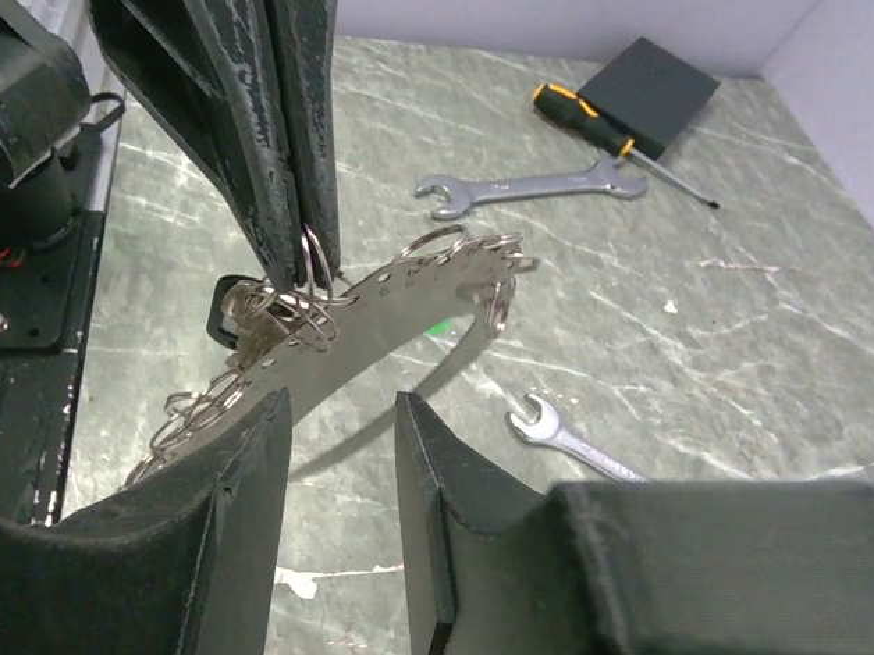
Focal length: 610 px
My fingers vs the silver spanner @ x=468, y=193: how far apart, left to right? Round it.
0.09 m to the right
What distance along the pointing axis separates the jaws from the silver spanner @ x=468, y=193? Round it.
0.33 m
